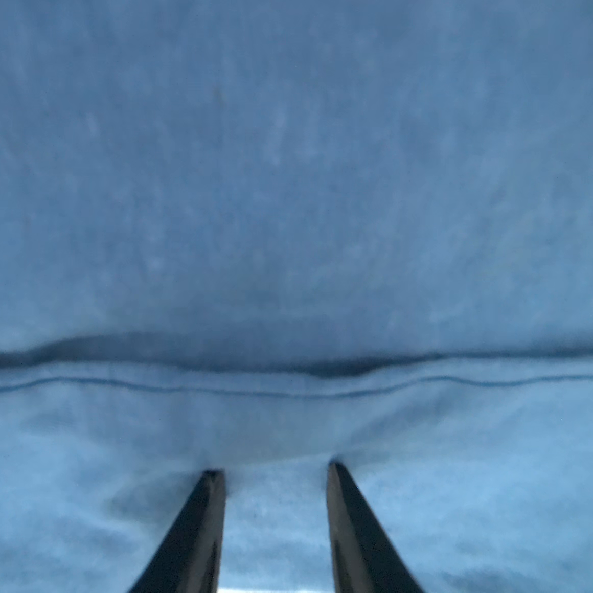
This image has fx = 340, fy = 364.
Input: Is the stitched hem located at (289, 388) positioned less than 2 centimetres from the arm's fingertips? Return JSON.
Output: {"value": false}
